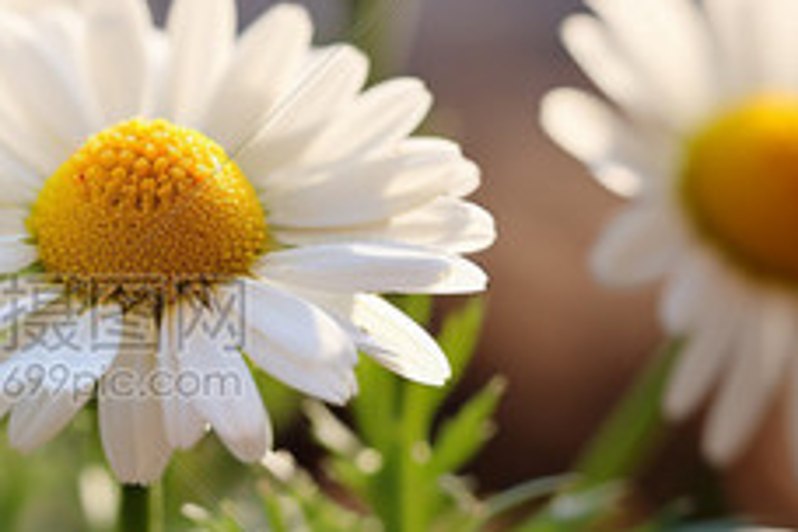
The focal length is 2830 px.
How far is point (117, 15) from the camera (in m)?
0.18
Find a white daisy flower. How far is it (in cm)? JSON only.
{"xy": [162, 218], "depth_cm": 16.7}
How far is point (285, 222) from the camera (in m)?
0.17
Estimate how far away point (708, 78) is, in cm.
20.7
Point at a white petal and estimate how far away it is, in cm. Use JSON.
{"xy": [372, 271], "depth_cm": 16.5}
